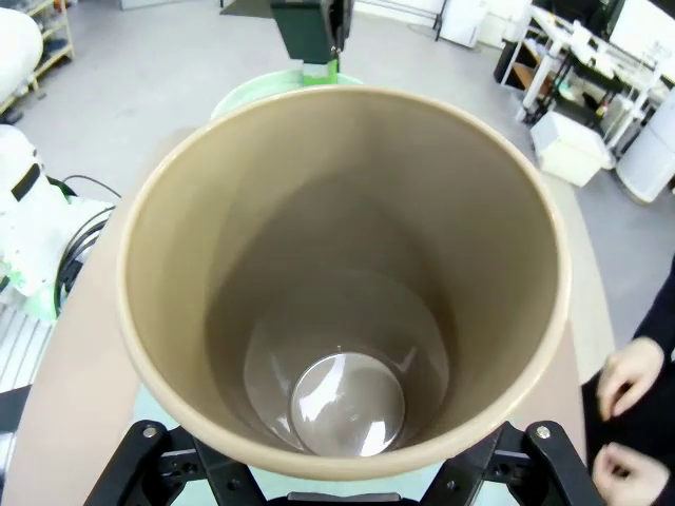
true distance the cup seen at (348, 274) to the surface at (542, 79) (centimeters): 254
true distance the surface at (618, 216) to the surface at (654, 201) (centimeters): 69
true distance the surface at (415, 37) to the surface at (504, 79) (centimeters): 85
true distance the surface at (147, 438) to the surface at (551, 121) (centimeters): 237
